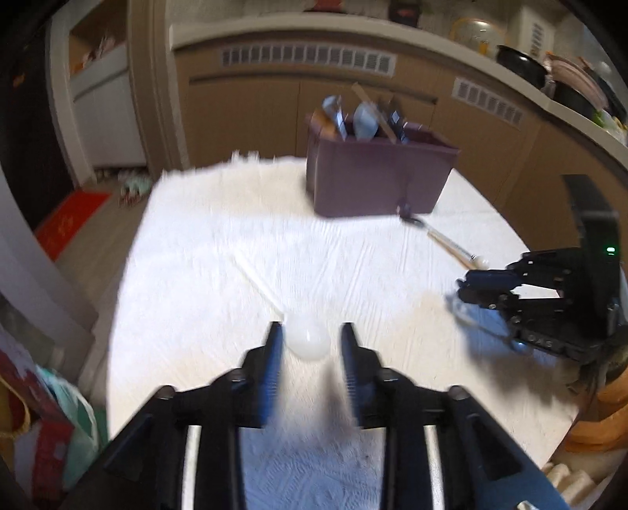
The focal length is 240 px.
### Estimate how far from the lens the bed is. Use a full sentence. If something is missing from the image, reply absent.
absent

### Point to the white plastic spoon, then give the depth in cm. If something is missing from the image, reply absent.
(308, 341), 18.7 cm

